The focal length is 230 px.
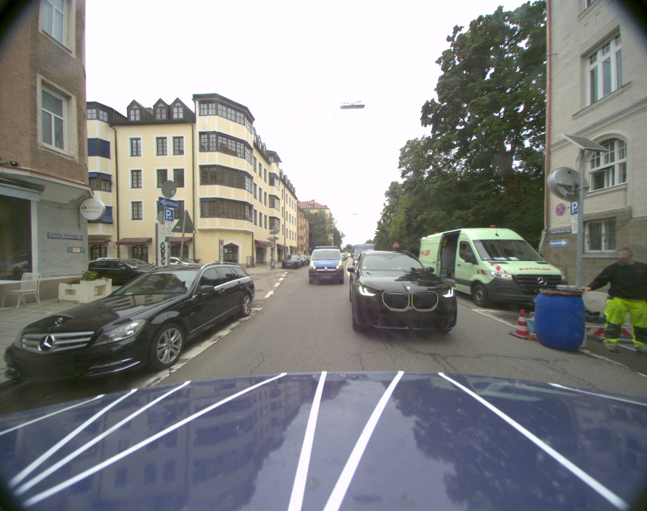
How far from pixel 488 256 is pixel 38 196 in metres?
14.7

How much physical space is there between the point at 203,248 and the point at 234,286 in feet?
63.8

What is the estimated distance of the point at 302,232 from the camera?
2349 inches

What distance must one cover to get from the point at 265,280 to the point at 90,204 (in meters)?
8.89

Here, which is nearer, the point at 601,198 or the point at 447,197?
the point at 601,198

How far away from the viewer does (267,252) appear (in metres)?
31.6

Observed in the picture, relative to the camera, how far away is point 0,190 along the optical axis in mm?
5999

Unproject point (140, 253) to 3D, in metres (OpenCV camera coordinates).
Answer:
(-18.90, -0.51, 23.35)

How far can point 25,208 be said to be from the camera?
678 cm

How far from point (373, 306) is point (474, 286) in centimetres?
484

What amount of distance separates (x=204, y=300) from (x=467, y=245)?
7.93 m

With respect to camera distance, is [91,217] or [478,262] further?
[91,217]

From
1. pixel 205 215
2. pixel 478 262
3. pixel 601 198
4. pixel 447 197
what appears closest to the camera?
pixel 478 262

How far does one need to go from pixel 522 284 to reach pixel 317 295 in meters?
6.59

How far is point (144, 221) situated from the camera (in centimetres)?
2279

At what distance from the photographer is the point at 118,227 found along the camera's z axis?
901 inches

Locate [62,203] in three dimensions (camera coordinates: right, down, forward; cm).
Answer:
(-872, -179, 754)

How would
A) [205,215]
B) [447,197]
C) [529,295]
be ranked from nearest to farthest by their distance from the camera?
1. [529,295]
2. [205,215]
3. [447,197]

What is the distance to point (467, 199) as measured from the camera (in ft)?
71.6

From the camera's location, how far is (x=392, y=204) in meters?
60.6

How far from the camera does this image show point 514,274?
20.0 feet

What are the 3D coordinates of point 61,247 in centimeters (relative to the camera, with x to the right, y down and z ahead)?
(-886, -37, 763)

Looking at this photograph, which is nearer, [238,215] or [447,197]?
[238,215]
